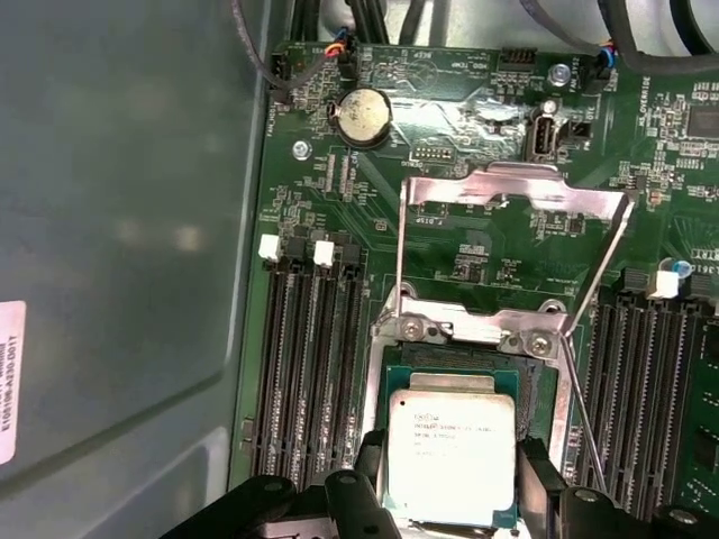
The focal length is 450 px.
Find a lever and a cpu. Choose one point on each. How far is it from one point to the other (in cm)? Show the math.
Lever: at (575, 383), depth ~ 15.6 cm
Cpu: at (452, 448), depth ~ 14.2 cm
Offset across the image ~ 5.0 cm
Depth offset = 15.6 - 14.2 = 1.4 cm
Total distance = sqrt(offset across the image**2 + depth offset**2) = sqrt(5.0**2 + 1.4**2) = 5.2 cm
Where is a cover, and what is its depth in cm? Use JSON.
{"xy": [511, 190], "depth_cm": 11.7}
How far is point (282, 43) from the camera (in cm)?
17.7
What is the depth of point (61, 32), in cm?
8.2
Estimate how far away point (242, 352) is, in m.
0.181
